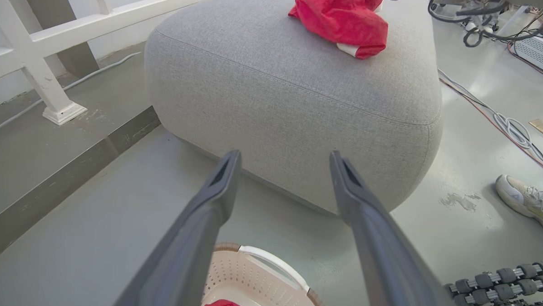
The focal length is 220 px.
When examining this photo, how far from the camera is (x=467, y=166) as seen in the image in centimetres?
70.0

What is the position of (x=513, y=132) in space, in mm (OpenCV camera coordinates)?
(1024, -85, 861)

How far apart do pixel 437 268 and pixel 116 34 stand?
1.16 m

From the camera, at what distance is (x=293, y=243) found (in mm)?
485

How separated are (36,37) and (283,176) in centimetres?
57.8

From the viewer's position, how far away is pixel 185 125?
0.44 metres

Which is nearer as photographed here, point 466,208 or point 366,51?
point 366,51

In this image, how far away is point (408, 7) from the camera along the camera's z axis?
0.54 m

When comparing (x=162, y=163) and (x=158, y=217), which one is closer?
(x=158, y=217)

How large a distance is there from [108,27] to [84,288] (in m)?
0.58

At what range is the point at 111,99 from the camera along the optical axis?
599 mm

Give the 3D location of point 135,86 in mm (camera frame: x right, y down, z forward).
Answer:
(-403, -198, 648)

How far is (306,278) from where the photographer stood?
1.460 feet

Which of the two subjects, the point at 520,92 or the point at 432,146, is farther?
the point at 520,92

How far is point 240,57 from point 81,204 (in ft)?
1.54

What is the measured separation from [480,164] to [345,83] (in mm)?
747

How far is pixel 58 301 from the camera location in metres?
0.37

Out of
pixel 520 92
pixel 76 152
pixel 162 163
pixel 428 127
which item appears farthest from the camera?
pixel 520 92

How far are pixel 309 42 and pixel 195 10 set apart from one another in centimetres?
22.0

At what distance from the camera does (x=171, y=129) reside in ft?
1.59

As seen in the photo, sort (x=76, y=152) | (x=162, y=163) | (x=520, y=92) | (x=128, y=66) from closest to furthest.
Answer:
(x=76, y=152) → (x=162, y=163) → (x=128, y=66) → (x=520, y=92)

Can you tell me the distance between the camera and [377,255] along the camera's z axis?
6.4cm

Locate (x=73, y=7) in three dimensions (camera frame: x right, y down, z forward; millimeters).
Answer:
(-572, -420, 603)
